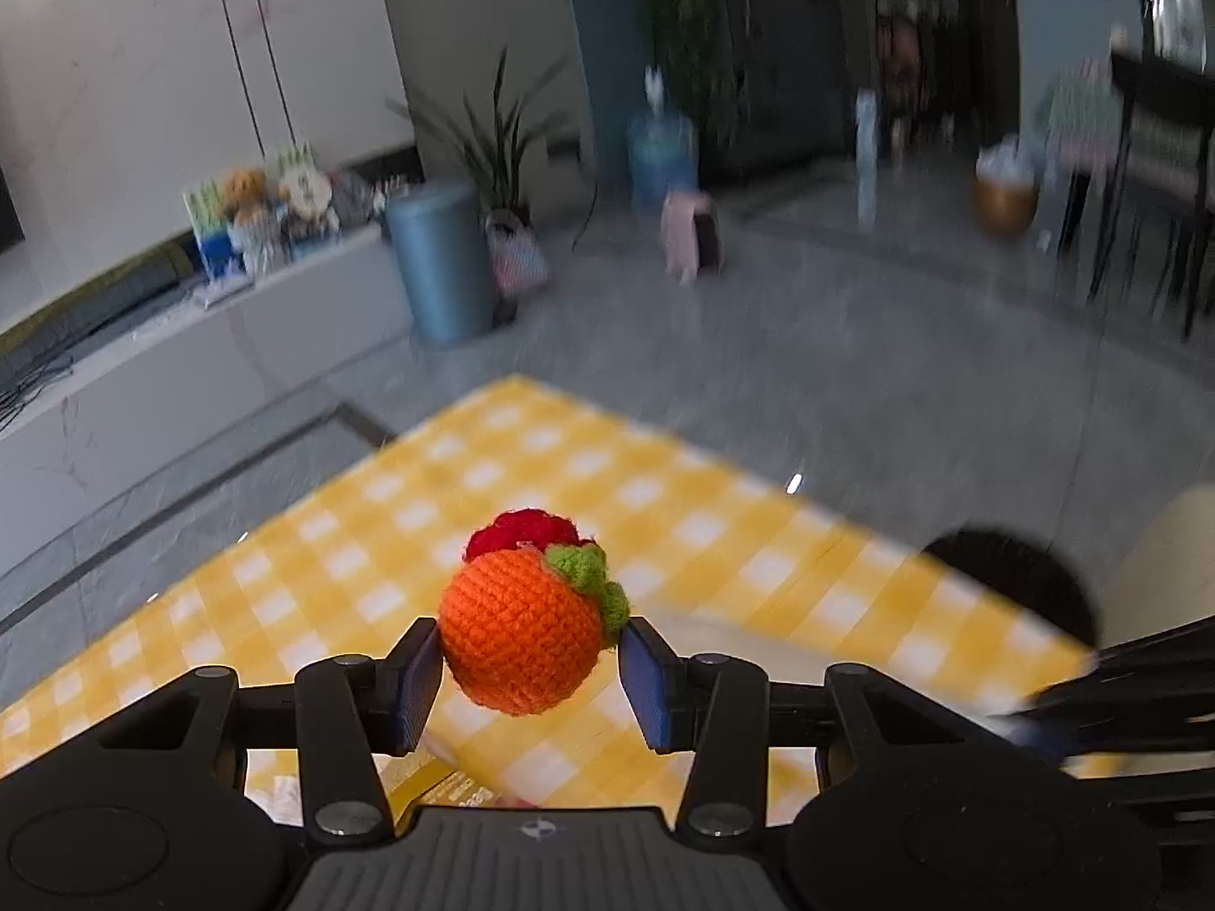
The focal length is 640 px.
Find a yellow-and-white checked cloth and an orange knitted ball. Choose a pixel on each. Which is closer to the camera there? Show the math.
Yellow-and-white checked cloth: pixel (333, 576), depth: about 42.5 cm
Orange knitted ball: pixel (522, 637), depth: about 12.8 cm
Compare the depths: 12.8 < 42.5
Closer: orange knitted ball
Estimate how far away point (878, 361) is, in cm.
129.2
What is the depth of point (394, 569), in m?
0.422
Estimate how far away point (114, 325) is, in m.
1.415
